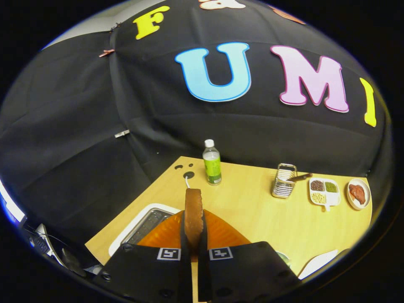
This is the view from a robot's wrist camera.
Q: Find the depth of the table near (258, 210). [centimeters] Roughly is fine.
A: 41
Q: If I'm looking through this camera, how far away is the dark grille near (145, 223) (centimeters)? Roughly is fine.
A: 26
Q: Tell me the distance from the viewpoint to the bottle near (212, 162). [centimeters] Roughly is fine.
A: 51
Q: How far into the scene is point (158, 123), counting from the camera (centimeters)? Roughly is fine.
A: 79
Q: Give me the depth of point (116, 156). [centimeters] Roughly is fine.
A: 74
